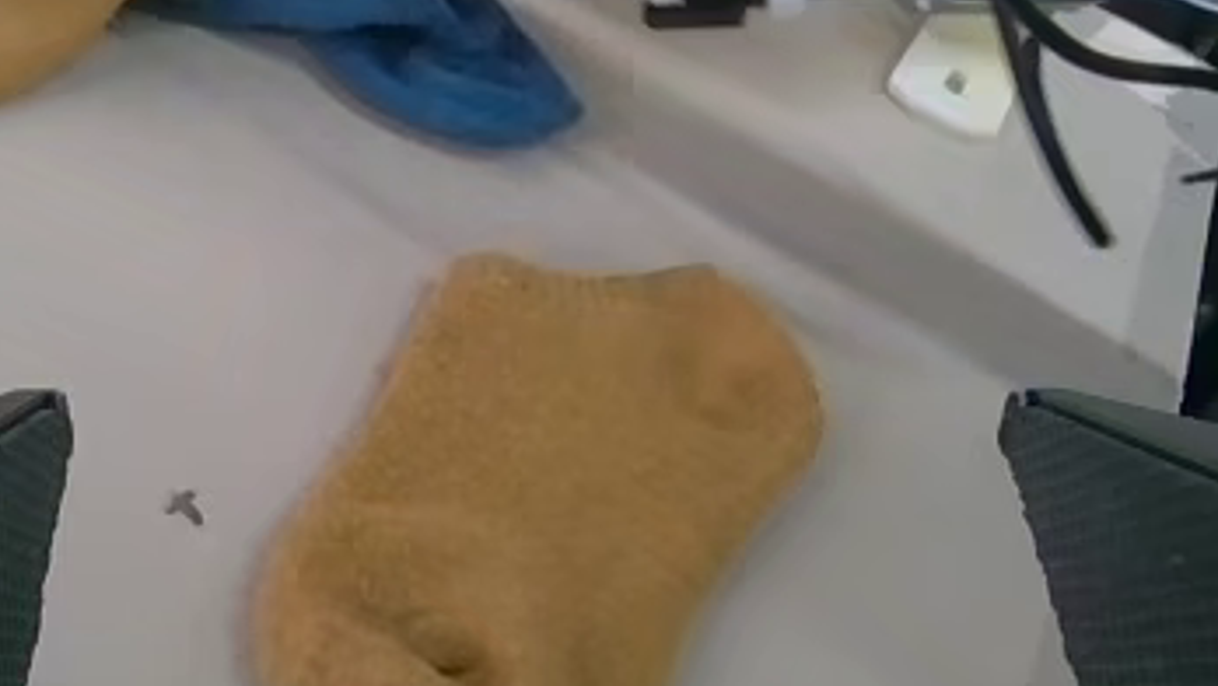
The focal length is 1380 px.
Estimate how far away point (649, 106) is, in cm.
43.4
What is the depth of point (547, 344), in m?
0.309
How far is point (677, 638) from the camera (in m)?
0.259
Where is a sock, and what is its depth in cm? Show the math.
Location: (491, 579)
Edge pixels: (368, 418), (698, 610)
Span in pixels = √((698 - 368)² + (610 - 418)²) = 382 px
Real span ≈ 7.4 cm
Depth = focal length × real span / span in pixels = 1380 × 7.4 / 382 = 26.7 cm
